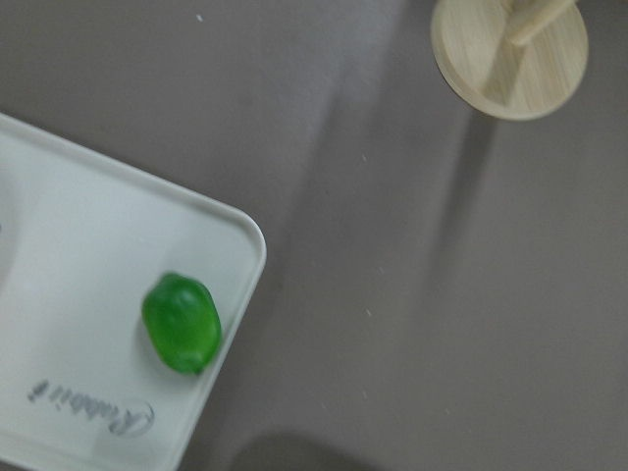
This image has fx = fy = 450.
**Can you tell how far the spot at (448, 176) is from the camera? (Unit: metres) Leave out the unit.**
0.390

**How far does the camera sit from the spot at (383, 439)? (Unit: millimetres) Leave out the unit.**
354

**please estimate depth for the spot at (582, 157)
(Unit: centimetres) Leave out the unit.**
41.1

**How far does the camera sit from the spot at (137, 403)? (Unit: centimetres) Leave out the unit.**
33.1

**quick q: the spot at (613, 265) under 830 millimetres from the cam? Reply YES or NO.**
YES

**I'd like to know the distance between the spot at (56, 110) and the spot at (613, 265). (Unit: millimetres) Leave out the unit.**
485

